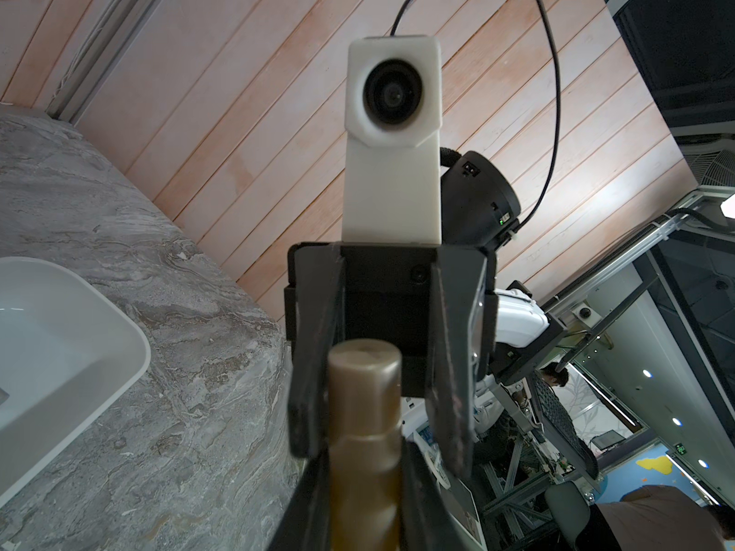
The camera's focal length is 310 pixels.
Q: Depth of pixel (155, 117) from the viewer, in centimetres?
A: Depth: 62.2 cm.
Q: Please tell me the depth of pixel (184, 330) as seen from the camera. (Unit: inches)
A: 19.5 in from the camera.
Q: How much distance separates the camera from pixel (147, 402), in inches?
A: Maybe 14.8 in.
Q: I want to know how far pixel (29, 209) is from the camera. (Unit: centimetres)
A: It's roughly 41.7 cm from the lens.
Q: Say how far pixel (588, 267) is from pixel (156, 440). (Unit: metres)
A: It comes to 0.915 m.
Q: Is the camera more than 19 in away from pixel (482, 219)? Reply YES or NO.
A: NO
